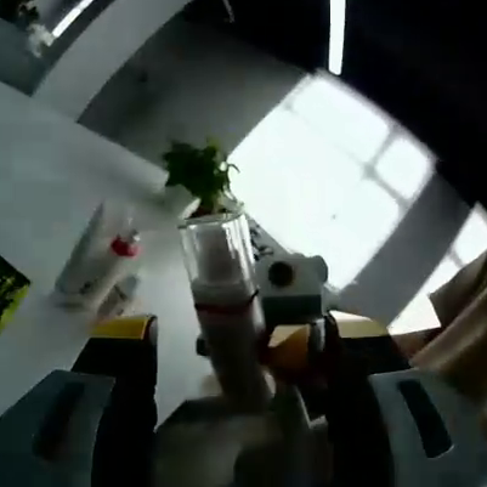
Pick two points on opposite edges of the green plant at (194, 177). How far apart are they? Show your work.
Real size ≈ 27.3 cm
Endpoints: (166, 178), (228, 176)
Size in the image = √((228 - 166)² + (178 - 176)²) = 62 px
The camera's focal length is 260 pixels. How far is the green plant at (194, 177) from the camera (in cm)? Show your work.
Distance = focal length · real size / size in the image = 260 · 27.3 / 62 = 114.5 cm
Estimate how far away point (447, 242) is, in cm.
185.3
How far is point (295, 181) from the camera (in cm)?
236.4
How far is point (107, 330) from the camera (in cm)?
8.9
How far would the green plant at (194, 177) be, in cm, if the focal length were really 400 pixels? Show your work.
Distance = focal length · real size / size in the image = 400 · 27.3 / 62 = 176.1 cm
